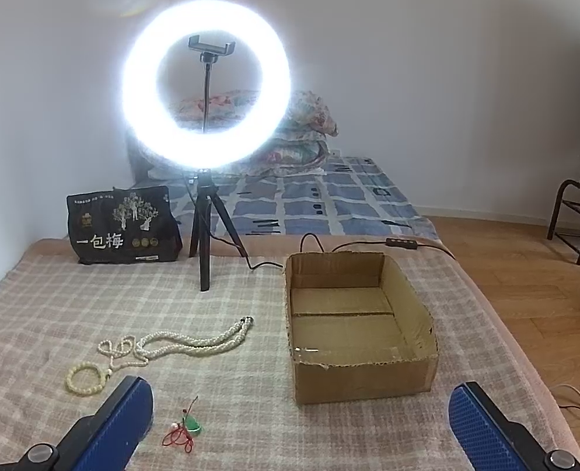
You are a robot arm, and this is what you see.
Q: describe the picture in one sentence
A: A glowing ring light on a tripod stands behind an open cardboard box on a plaid cloth, with a black bag, a pale braided cord, a beaded bracelet and a small red-stringed trinket nearby, and the gripper's blue fingers at the bottom edges.
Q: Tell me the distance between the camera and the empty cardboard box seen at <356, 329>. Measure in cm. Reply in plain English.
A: In this image, the depth of the empty cardboard box seen at <356, 329> is roughly 48 cm.
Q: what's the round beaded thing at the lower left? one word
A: Bracelet
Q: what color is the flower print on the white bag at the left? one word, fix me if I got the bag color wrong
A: Black
